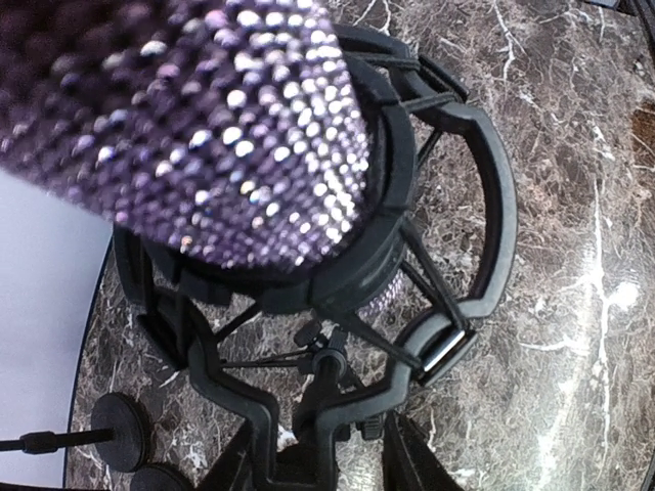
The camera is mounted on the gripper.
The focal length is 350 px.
Q: How much further from the lens than the spot at pixel (506,412) is the spot at pixel (58,220), in cm?
A: 13.7
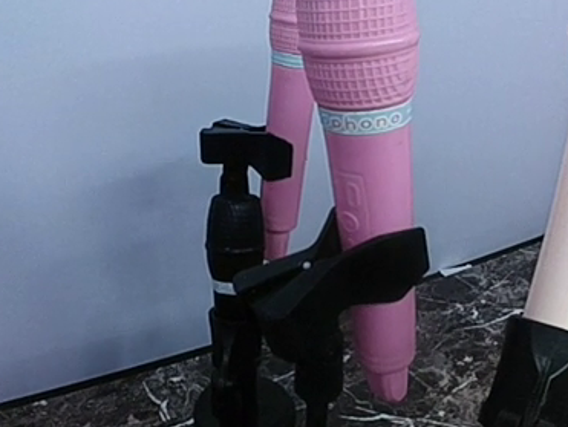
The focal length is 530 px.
Q: How much further from the lens than the spot at pixel (247,335) is the spot at pixel (94,352), in cm?
A: 20.9
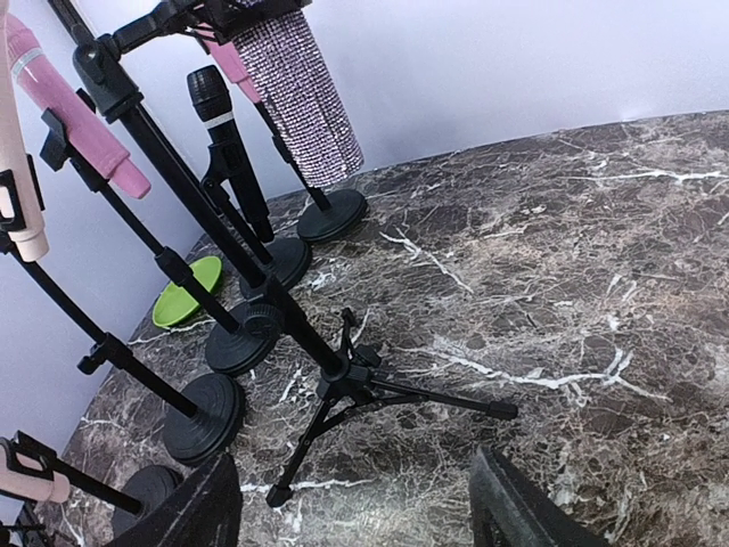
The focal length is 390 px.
Q: How much further from the lens than the spot at pixel (424,507) is the black mic at (222,127), in cm?
A: 18.0
